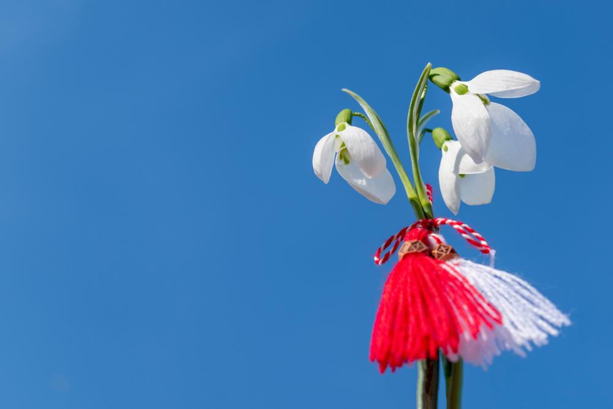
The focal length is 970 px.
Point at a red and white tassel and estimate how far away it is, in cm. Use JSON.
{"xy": [425, 308], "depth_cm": 25.1}
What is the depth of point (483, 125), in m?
0.267
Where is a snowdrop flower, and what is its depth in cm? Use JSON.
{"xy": [493, 119], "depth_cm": 27.7}
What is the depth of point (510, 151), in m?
0.275
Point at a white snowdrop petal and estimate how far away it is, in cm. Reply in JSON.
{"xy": [503, 84], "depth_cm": 27.8}
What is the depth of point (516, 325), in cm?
24.4
